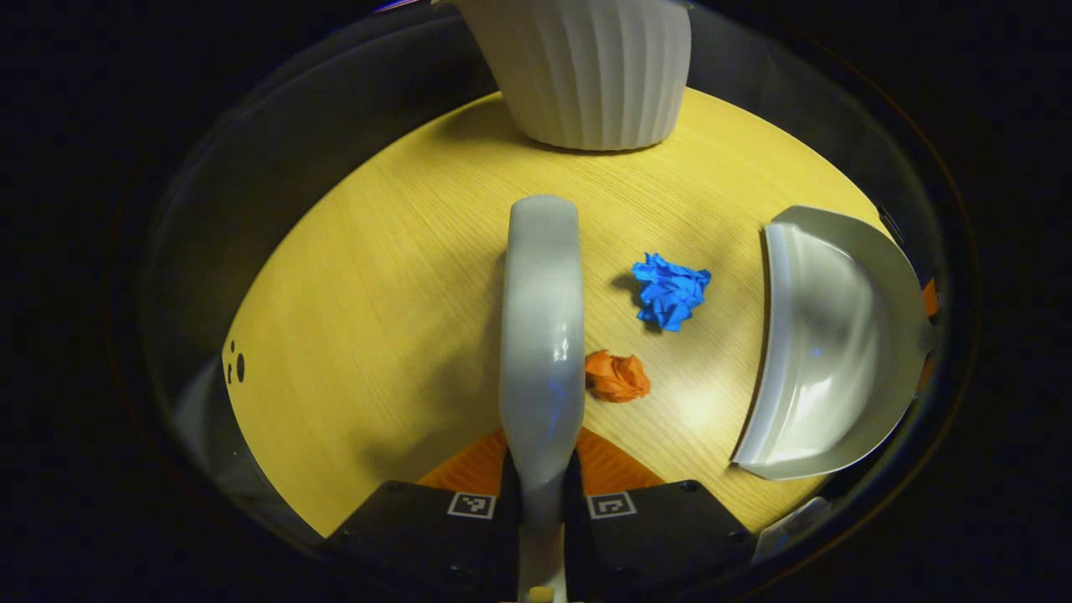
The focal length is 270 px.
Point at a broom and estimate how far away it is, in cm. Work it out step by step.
Position in the image: (542, 336)
Edges: (499, 399), (584, 399)
Apparent size = 584 - 499 = 85 px
Actual size ≈ 3.4 cm
Depth = focal length * actual size / apparent size = 270 * 3.4 / 85 = 10.8 cm
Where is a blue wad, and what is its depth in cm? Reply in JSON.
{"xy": [670, 291], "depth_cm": 13.3}
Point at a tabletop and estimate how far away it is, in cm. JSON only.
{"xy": [377, 318], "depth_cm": 17.5}
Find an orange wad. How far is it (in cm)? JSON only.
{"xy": [617, 376], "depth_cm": 12.7}
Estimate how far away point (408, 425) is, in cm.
14.8
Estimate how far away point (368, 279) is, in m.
0.188
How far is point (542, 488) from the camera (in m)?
0.089
